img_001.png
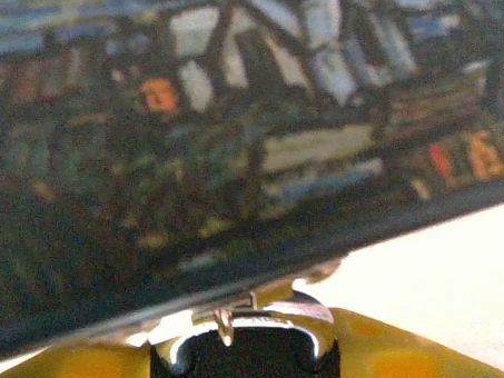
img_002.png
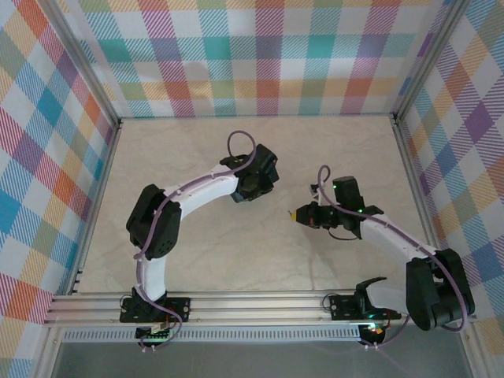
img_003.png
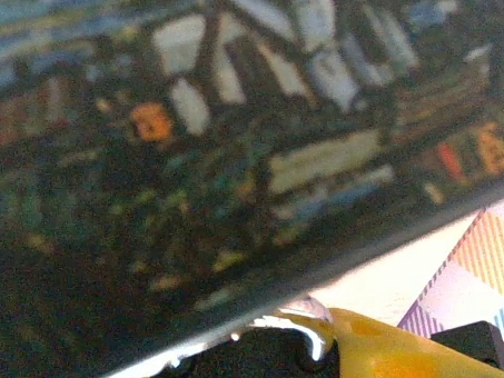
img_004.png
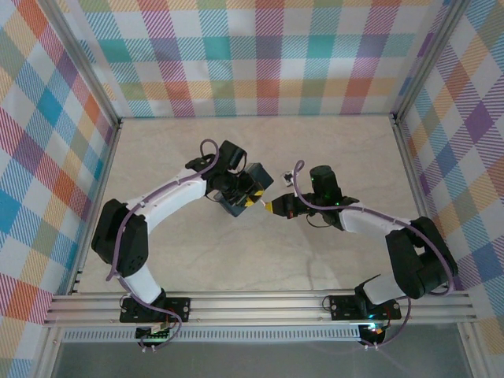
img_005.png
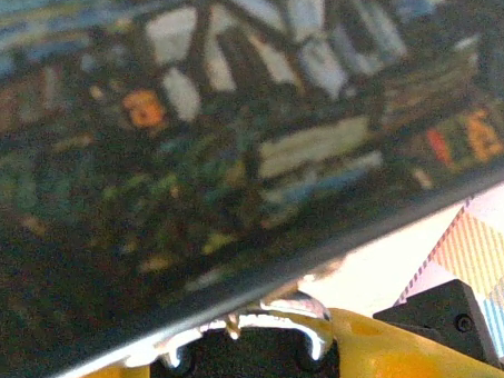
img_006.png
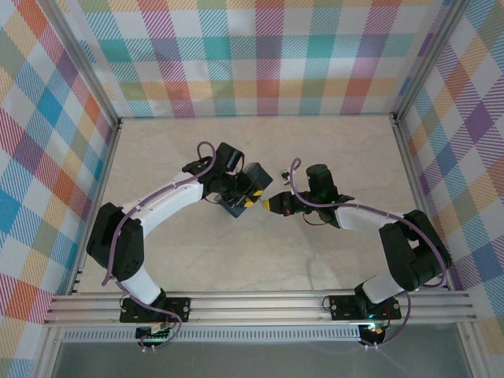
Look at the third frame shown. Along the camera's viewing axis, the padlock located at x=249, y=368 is 7.7 cm out.
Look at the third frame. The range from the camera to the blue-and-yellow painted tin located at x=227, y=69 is 6.0 cm.
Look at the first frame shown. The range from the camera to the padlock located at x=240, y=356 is 7.4 cm.
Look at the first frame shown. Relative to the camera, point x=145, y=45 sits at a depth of 6.5 cm.
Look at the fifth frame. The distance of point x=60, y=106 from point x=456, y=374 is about 6.9 cm.
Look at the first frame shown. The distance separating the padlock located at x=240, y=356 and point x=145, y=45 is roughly 5.2 cm.
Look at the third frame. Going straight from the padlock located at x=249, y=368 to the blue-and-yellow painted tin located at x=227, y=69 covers 5.1 cm.
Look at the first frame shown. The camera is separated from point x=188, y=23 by 6.6 cm.
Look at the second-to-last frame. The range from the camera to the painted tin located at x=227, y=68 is 6.4 cm.
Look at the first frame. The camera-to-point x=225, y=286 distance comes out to 5.8 cm.
